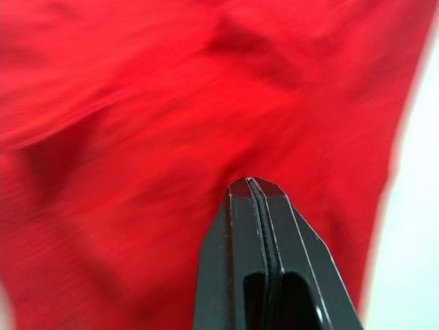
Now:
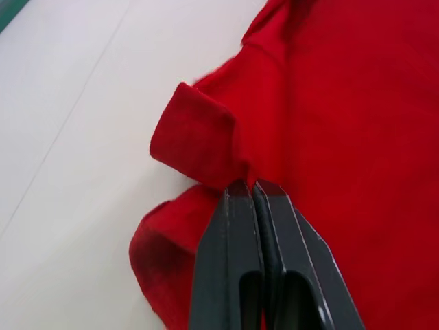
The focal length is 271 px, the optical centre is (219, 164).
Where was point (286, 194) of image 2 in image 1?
on the gripper
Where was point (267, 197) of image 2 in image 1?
on the gripper
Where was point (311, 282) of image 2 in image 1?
on the gripper
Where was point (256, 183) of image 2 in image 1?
on the gripper
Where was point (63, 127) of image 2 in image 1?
out of view
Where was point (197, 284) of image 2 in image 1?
on the gripper
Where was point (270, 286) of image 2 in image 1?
on the gripper
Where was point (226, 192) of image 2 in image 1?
on the gripper
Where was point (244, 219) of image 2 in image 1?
on the gripper
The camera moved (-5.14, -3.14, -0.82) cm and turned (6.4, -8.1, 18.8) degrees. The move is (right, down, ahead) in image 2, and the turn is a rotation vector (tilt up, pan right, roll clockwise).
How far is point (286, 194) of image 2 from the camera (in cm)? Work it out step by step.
Same point in image 1: it moves with the camera, so can't triangulate
Depth ≈ 7.7 cm
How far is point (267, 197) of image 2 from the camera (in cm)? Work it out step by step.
Same point in image 1: it moves with the camera, so can't triangulate
Depth ≈ 7.4 cm
